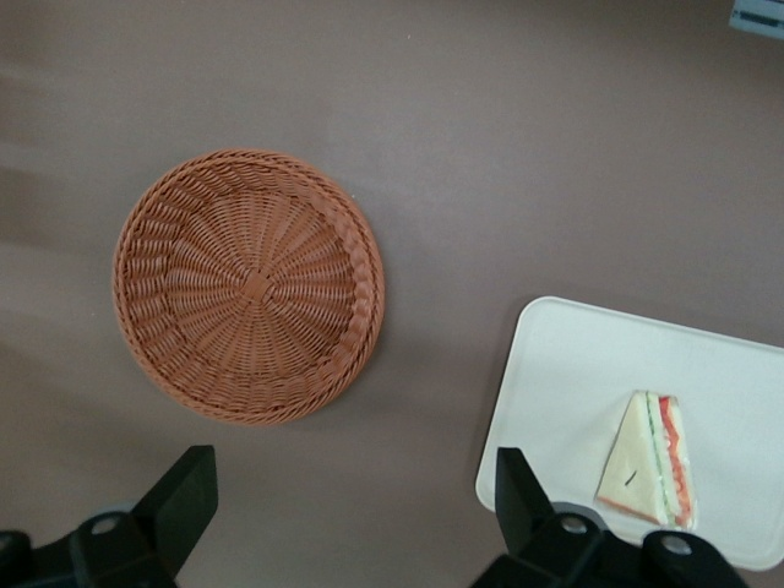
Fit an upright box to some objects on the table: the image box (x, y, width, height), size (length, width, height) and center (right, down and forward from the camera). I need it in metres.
- round wicker basket: [113, 149, 272, 276]; [0.282, 0.280, 0.060]; [-0.152, -0.005, 0.526] m

